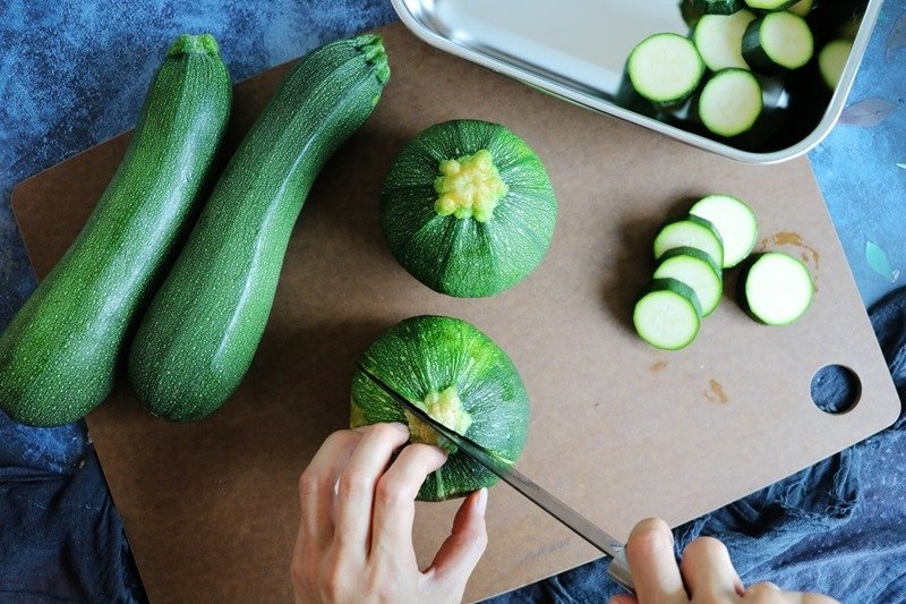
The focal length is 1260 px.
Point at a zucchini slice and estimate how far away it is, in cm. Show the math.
Location: (665, 69)
Edge pixels: (627, 61), (701, 76)
Size in pixels = √((701 - 627)² + (76 - 61)²) = 76 px
True size ≈ 4.1 cm
Distance = focal length · true size / size in pixels = 1260 · 4.1 / 76 = 68.0 cm
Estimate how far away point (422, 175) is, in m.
0.63
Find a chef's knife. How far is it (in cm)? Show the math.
Location: (523, 488)
Edge pixels: (358, 364), (634, 588)
Size in pixels = √((634 - 358)² + (588 - 364)²) = 355 px
True size ≈ 16.4 cm
Distance = focal length · true size / size in pixels = 1260 · 16.4 / 355 = 58.2 cm
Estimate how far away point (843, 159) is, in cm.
76.4
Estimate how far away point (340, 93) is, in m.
0.65
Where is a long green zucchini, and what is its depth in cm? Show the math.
Location: (248, 235)
Edge pixels: (153, 411), (357, 37)
Size in pixels = √((357 - 153)² + (411 - 37)²) = 426 px
True size ≈ 21.6 cm
Distance = focal length · true size / size in pixels = 1260 · 21.6 / 426 = 63.9 cm
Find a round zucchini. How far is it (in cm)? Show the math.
Location: (445, 396)
Edge pixels: (384, 334), (513, 461)
Size in pixels = √((513 - 384)² + (461 - 334)²) = 181 px
True size ≈ 9.0 cm
Distance = focal length · true size / size in pixels = 1260 · 9.0 / 181 = 62.7 cm
